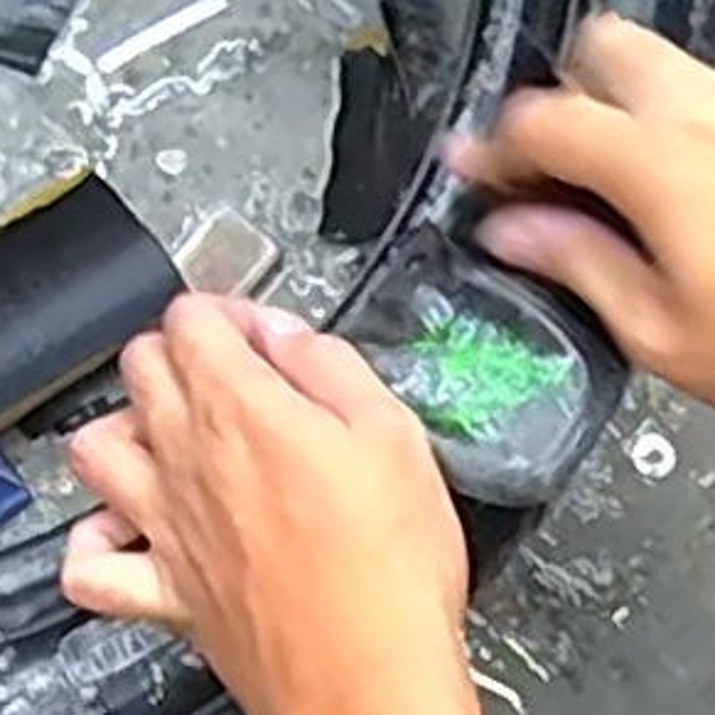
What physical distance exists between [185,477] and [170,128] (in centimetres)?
36.4

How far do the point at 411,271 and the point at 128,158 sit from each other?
32.2 cm

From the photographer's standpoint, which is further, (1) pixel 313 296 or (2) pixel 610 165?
(1) pixel 313 296

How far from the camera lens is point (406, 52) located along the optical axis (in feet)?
2.274

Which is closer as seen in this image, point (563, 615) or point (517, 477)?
point (517, 477)

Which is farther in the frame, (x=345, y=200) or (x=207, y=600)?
(x=345, y=200)

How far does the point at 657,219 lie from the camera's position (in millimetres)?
346

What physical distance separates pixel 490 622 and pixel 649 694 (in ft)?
0.255

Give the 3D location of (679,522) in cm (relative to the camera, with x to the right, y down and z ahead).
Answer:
(14.8, 7.6, 68.4)

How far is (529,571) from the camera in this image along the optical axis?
26.49 inches

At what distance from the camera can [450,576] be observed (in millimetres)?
359

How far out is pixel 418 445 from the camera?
37.5 cm

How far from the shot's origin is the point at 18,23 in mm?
714

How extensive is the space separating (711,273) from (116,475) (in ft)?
0.554

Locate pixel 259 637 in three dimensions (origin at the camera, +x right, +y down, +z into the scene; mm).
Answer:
(-24, 69, 356)

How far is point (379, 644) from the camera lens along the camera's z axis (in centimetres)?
33.5

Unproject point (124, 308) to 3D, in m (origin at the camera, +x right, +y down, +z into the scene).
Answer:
(-0.109, -0.023, 0.665)

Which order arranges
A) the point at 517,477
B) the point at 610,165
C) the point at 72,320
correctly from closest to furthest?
1. the point at 610,165
2. the point at 517,477
3. the point at 72,320

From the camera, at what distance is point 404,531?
13.96 inches

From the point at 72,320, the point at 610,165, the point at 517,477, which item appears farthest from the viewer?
the point at 72,320

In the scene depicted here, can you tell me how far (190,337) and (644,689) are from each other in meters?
0.357

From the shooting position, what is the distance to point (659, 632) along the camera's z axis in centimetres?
67.2
